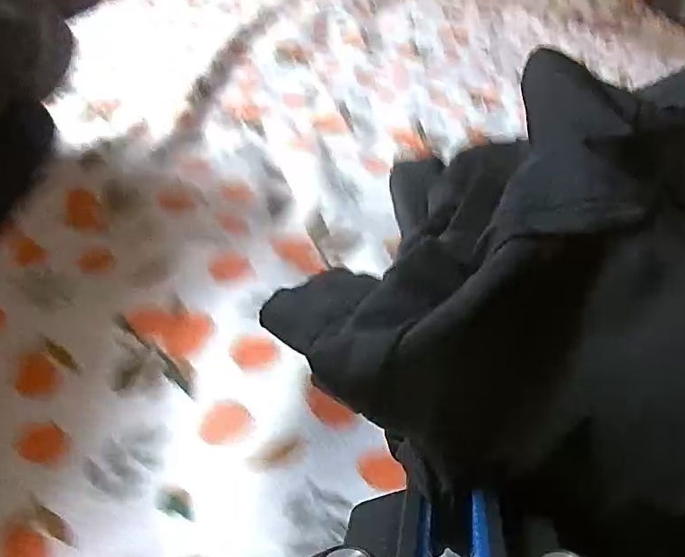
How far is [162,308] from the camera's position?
0.834 feet

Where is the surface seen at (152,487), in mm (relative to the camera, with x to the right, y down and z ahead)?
(-70, 71, 178)

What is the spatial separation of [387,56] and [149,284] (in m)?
0.460

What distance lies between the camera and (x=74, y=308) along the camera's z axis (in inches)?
9.72

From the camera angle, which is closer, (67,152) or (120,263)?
(120,263)

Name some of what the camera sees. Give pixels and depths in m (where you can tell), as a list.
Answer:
- orange-print cover (140, 360): 0.229 m
- large black jacket (678, 360)

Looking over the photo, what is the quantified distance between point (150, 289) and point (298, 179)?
0.467 feet

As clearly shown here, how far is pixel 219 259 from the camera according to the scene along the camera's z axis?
289 millimetres

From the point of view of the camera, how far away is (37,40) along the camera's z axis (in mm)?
278

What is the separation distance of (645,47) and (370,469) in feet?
4.186

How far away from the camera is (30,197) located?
0.992 ft

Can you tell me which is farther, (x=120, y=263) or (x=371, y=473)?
(x=120, y=263)

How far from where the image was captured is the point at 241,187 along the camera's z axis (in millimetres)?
355

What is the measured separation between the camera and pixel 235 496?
0.564ft

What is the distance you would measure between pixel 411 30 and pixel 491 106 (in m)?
0.255

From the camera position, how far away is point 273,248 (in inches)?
12.31

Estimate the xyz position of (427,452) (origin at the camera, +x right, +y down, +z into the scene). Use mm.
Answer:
(15, 32, 97)

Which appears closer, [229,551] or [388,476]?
[229,551]
